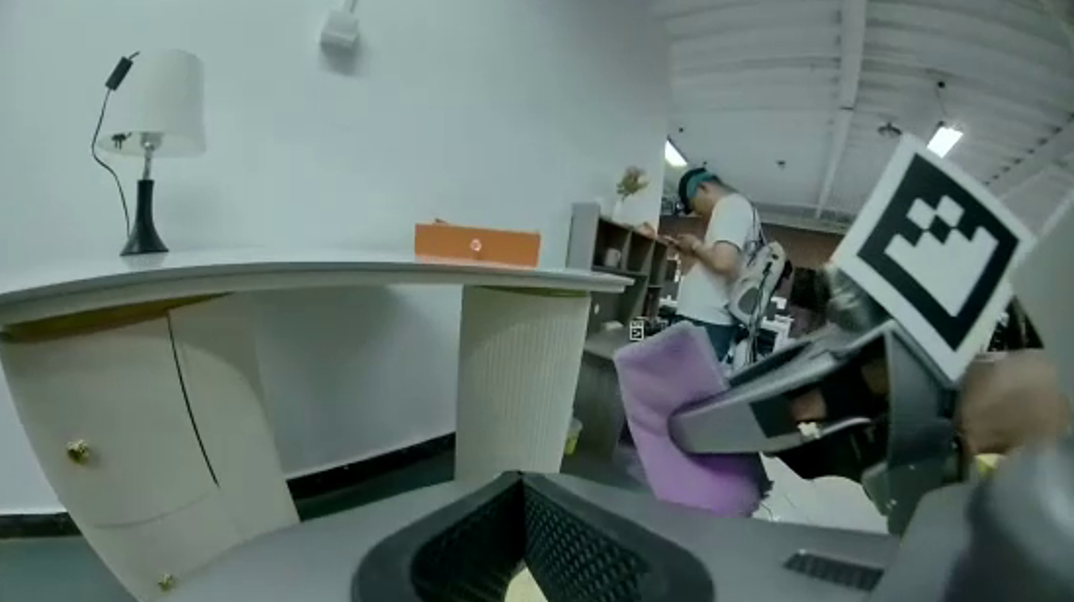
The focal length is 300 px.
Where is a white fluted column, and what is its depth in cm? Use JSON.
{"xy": [521, 339], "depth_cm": 54.5}
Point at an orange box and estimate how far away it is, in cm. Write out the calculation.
Pixel: (443, 241)
Edge pixels: (416, 238), (539, 249)
Size in pixels = √((539 − 416)² + (249 − 238)²) = 123 px
Actual size ≈ 23.3 cm
Depth = focal length × actual size / size in pixels = 300 × 23.3 / 123 = 56.8 cm
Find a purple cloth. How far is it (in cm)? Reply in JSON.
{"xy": [670, 370], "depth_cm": 15.9}
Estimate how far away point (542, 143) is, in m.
1.053
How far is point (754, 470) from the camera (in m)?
0.133
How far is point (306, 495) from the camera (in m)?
0.744
